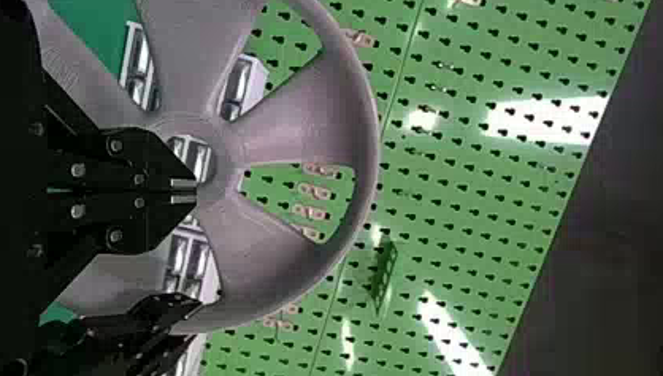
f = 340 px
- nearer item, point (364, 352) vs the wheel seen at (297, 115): the wheel seen at (297, 115)
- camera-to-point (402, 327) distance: 87.5 cm
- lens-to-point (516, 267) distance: 86.3 cm
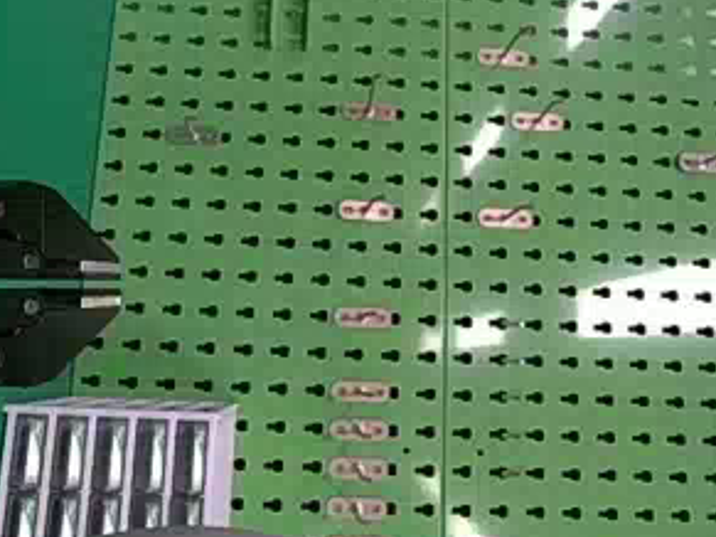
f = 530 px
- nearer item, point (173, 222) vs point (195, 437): point (195, 437)
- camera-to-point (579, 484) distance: 71.8 cm
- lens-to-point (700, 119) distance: 83.0 cm
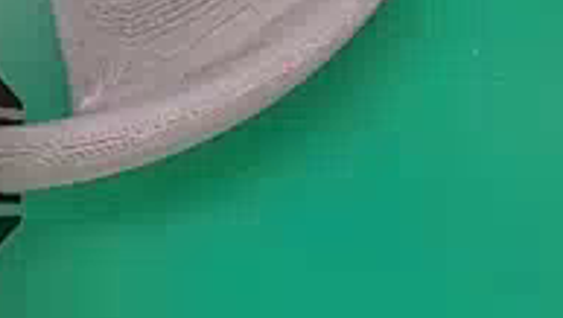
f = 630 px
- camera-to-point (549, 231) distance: 28.6 cm
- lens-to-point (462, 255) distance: 27.8 cm
